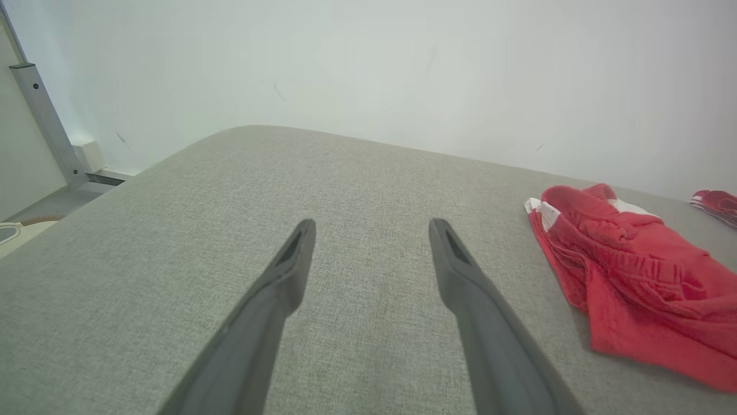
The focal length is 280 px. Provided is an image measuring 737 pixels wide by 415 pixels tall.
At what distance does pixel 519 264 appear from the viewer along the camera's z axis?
25.2cm

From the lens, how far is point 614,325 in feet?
0.632

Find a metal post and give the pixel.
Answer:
(43,121)

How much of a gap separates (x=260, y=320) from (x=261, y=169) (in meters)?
0.310

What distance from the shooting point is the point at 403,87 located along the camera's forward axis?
1.965 ft

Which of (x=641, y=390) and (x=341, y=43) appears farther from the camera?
(x=341, y=43)

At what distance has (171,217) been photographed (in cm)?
26.6

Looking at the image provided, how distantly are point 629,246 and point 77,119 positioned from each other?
118.7 centimetres

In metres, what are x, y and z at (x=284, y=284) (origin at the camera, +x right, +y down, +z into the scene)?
(-0.025, 0.019, 0.082)

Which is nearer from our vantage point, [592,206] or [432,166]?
[592,206]

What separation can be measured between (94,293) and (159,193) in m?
0.138

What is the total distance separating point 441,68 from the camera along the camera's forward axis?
0.570m

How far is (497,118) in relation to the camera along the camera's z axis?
0.602 meters

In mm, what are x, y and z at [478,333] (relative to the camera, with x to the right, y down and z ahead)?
(27, 29, 70)

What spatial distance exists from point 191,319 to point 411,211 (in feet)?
0.704

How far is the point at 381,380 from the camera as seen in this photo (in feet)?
0.567

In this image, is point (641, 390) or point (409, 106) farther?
point (409, 106)

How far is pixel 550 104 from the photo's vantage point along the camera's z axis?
57.3 cm
